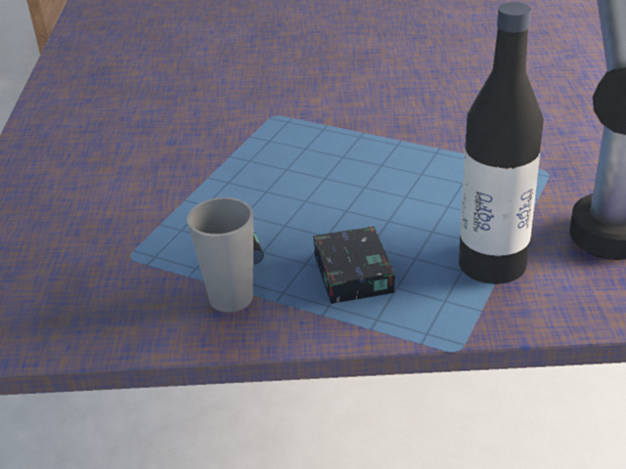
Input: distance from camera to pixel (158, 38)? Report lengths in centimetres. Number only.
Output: 154.4
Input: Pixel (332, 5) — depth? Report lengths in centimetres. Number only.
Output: 162.4
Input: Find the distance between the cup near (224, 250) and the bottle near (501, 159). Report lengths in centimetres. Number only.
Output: 28.9
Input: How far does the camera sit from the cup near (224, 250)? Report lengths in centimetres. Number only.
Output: 91.9
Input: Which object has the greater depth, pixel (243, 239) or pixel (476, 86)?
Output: pixel (476, 86)
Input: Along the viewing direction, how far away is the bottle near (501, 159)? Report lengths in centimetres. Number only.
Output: 89.9
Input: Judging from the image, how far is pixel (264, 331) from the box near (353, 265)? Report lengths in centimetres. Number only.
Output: 12.1
